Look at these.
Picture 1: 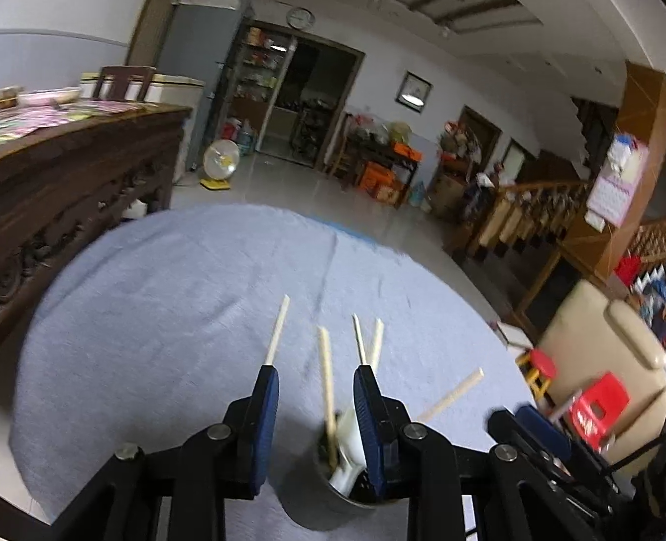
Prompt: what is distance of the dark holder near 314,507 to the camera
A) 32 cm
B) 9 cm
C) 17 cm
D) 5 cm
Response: C

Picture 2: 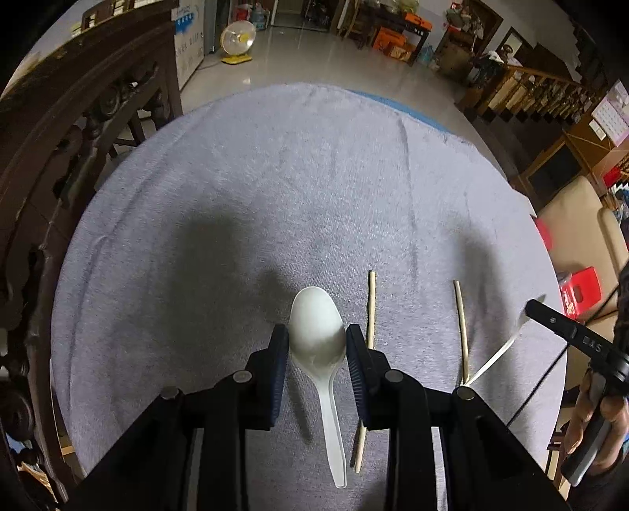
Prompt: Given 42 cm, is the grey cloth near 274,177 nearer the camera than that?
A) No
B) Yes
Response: B

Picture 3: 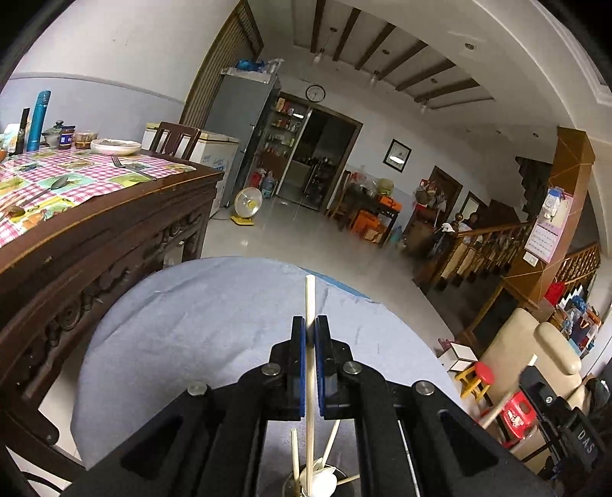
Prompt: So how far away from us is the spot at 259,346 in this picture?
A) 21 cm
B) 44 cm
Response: B

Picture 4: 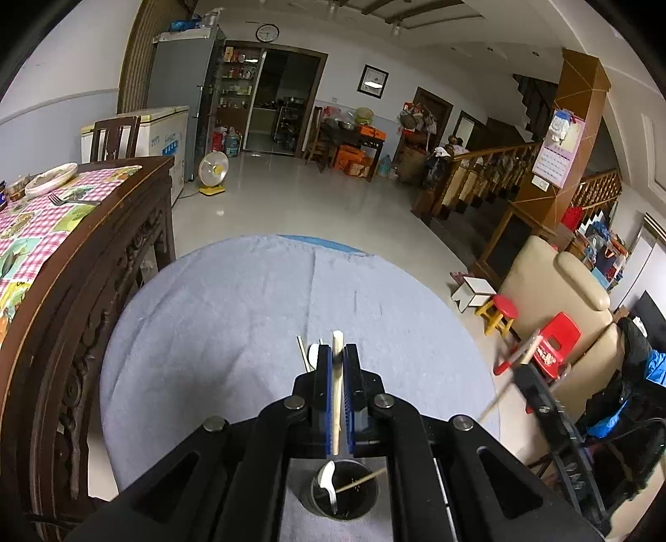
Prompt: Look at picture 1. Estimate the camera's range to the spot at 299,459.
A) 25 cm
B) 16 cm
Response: A

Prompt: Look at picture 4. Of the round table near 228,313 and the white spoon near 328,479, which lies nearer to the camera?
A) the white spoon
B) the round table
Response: A

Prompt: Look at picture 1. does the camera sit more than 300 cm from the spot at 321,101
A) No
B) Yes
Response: B

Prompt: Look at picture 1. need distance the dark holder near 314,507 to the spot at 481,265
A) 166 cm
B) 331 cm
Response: B

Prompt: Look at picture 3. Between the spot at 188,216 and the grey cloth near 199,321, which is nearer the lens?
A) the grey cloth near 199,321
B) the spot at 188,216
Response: A

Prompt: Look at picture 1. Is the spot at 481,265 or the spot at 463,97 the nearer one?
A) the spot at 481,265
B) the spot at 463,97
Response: A

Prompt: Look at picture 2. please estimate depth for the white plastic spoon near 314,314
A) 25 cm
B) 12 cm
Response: B

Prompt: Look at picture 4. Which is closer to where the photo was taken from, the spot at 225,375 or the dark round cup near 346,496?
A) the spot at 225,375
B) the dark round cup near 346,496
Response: B

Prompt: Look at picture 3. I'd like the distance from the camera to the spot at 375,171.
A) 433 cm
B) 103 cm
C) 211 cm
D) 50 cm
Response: A

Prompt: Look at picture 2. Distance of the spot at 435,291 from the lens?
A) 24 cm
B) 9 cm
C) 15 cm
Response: A

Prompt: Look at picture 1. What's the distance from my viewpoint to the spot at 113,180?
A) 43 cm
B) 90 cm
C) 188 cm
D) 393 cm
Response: A

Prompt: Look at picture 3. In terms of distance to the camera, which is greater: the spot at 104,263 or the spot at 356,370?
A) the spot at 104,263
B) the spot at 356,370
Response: A

